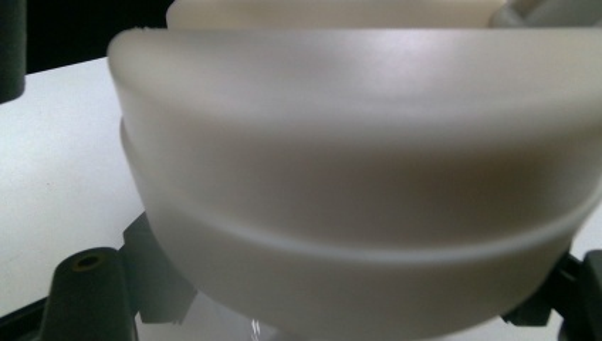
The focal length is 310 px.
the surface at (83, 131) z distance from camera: 0.243 m
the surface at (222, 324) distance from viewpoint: 0.127 m
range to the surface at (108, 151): 0.222 m
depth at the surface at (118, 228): 0.166 m
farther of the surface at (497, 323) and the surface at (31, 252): the surface at (31, 252)
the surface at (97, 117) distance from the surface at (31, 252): 0.145 m
